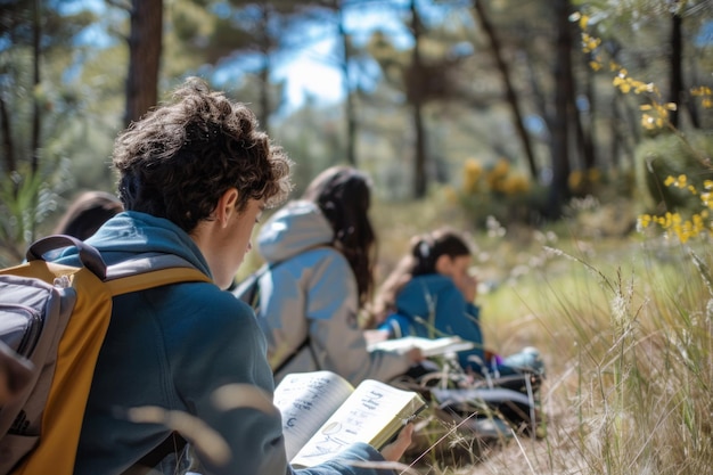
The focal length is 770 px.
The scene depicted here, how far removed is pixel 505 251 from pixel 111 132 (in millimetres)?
4440

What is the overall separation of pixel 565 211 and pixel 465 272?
7627 millimetres

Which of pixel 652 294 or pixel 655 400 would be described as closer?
pixel 655 400

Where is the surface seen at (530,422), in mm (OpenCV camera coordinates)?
(640, 680, 2834)

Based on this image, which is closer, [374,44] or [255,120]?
[255,120]

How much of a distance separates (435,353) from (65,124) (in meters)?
5.89

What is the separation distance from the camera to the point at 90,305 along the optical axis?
1.20 m

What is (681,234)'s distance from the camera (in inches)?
84.0

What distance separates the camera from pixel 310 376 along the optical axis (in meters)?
1.96

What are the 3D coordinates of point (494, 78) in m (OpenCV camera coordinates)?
(3.84, -4.42, 21.33)

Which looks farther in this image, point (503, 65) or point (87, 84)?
point (503, 65)

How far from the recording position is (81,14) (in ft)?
26.9

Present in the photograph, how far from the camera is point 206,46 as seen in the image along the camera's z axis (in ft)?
60.8

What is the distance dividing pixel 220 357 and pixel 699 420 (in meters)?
1.14

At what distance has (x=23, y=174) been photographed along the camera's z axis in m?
5.22

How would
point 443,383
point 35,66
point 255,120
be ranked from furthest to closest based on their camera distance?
point 35,66, point 443,383, point 255,120

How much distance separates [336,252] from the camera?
295 cm

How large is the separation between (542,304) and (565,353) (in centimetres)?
93

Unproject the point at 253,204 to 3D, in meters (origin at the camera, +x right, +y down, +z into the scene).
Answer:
(-0.21, -0.07, 1.59)

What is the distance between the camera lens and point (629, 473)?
1.61m

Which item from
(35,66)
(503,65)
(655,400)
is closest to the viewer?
(655,400)

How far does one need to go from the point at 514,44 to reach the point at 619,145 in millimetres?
6842

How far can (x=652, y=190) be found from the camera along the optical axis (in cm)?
416
